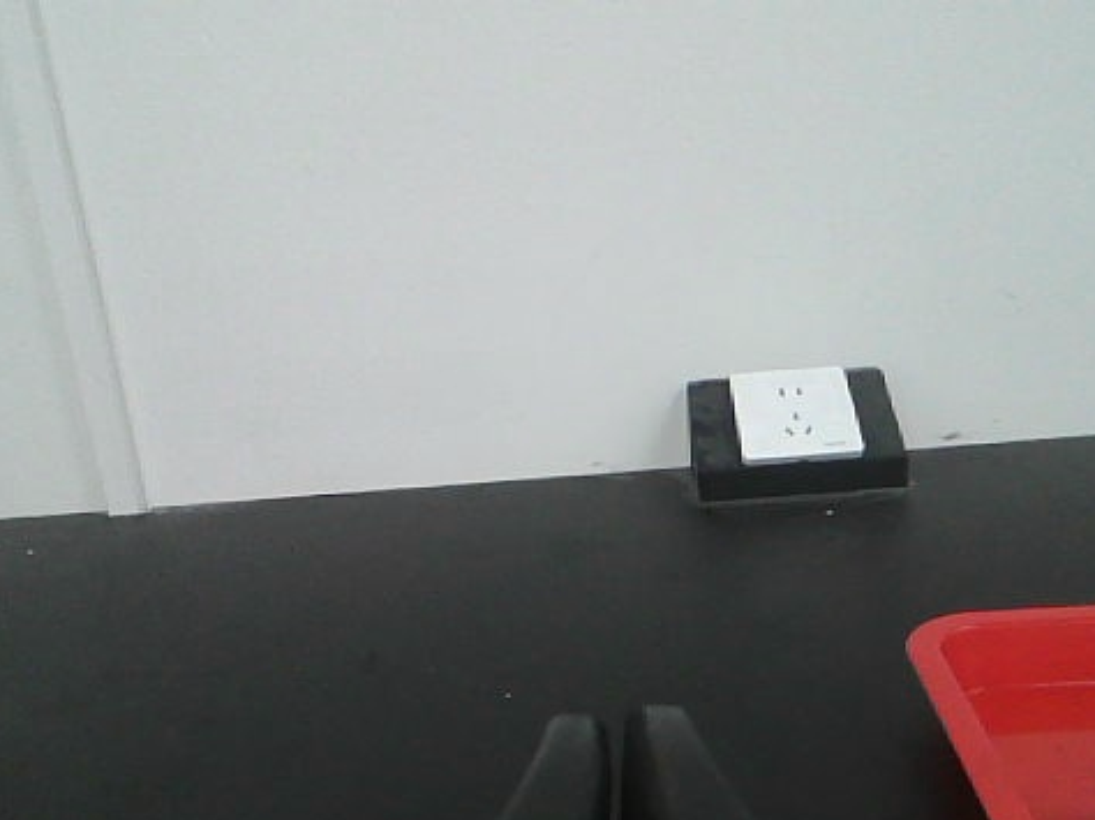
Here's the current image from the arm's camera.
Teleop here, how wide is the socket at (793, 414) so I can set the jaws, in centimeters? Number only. 8.6
